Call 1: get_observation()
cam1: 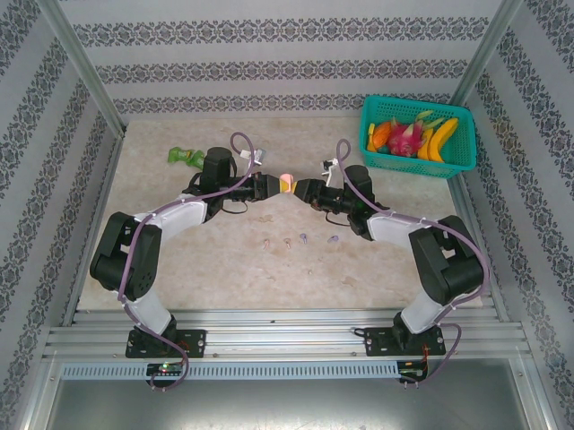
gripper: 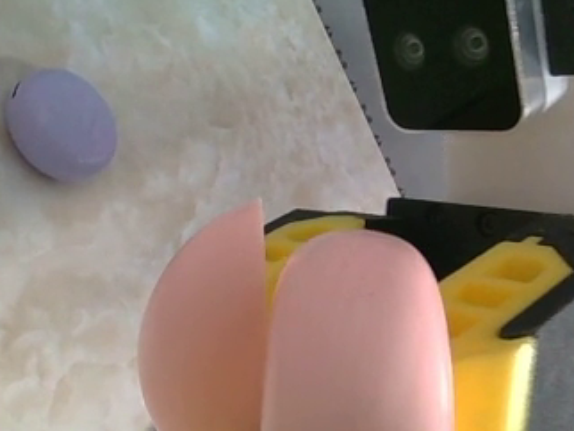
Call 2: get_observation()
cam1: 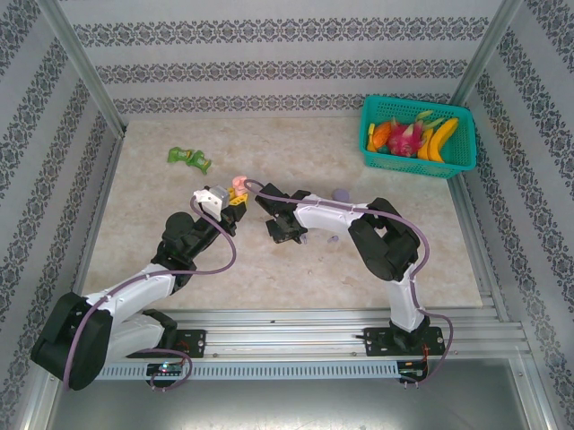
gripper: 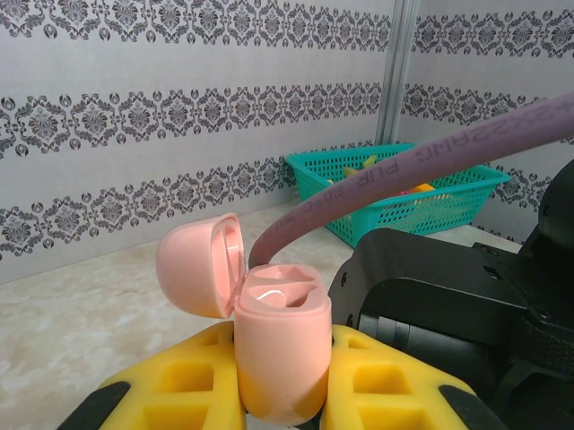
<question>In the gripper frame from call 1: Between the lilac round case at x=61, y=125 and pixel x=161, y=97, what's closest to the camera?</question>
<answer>The lilac round case at x=61, y=125</answer>
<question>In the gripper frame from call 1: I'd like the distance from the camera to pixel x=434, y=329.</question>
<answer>7.2 cm</answer>
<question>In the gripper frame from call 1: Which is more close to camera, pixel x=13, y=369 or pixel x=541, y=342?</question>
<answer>Pixel x=541, y=342</answer>
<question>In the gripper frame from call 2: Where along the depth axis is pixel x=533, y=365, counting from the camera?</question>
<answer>11.2 cm</answer>
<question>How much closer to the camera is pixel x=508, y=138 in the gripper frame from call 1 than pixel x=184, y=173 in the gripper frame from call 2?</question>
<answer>40.7 cm</answer>
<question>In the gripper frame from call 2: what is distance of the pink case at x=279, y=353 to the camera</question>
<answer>6.5 cm</answer>
